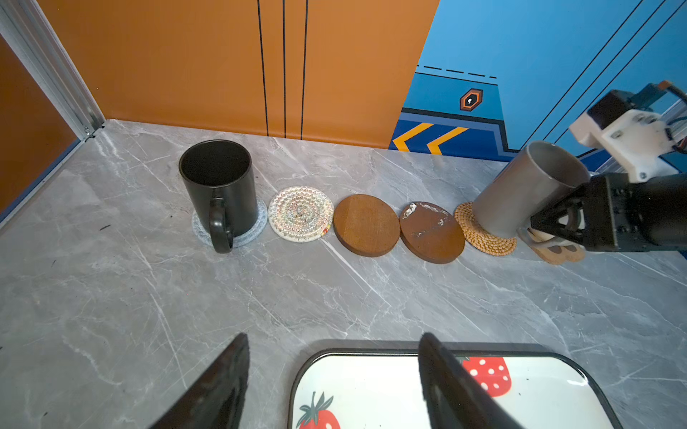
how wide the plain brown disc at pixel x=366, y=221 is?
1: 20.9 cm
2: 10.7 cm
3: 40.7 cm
2
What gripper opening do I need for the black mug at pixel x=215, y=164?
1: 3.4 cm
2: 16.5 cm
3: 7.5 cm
3
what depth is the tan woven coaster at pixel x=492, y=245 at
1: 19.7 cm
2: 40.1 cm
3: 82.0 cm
2
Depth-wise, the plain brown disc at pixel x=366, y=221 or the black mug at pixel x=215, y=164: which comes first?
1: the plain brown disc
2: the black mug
2
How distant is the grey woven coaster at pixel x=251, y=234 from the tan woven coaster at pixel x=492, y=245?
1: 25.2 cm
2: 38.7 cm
2
